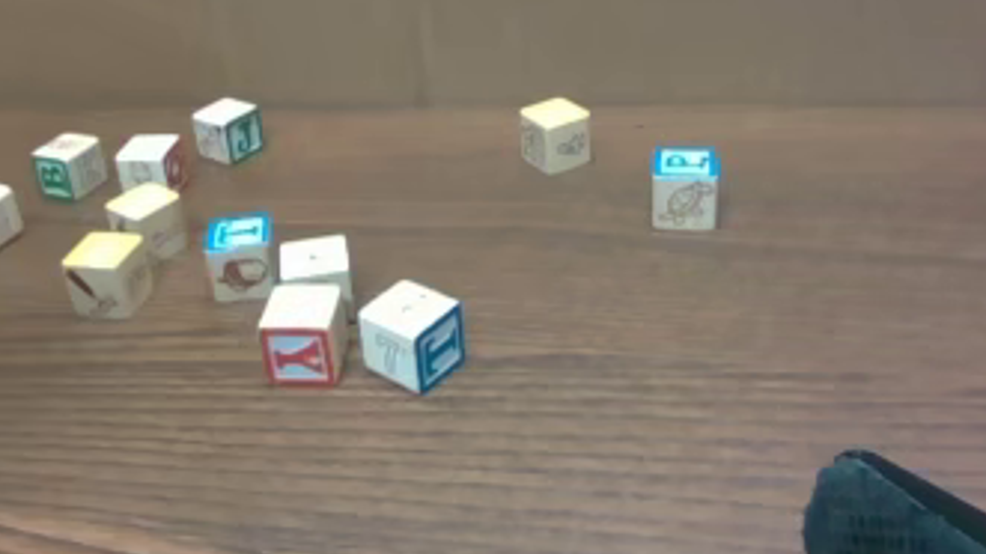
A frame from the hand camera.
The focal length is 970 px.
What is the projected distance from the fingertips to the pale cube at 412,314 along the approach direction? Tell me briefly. 25.5 cm from the fingertips.
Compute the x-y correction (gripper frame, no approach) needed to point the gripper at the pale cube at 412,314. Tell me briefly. Go 2.4 cm right and 15.4 cm down.
